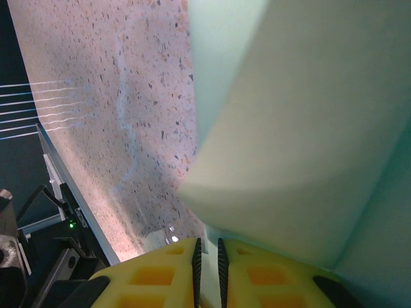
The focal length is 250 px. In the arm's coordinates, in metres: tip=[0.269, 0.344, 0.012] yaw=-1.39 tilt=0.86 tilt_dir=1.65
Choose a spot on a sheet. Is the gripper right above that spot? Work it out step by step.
Sheet: at (302, 129)
Spot straight below the gripper: (227, 239)
Offset right in the picture: about 0.024 m
Offset up in the picture: about 0.048 m
Picture right, in the arm's axes = (cos(yaw), sin(yaw)) = (cos(-1.39), sin(-1.39)) = (0.180, -0.984)
Picture up, in the arm's axes = (-sin(yaw), cos(yaw)) = (0.984, 0.180)
Move = offset right * picture right + offset up * picture up = 0.024 * (0.180, -0.984) + 0.048 * (0.984, 0.180) = (0.052, -0.015) m
New position = tip + move = (0.269, 0.344) + (0.052, -0.015) = (0.321, 0.329) m
Length of the move = sqrt(0.052^2 + (-0.015)^2) = 0.054 m
Lined up (within 0.02 m)? 0.054 >= 0.02, so no
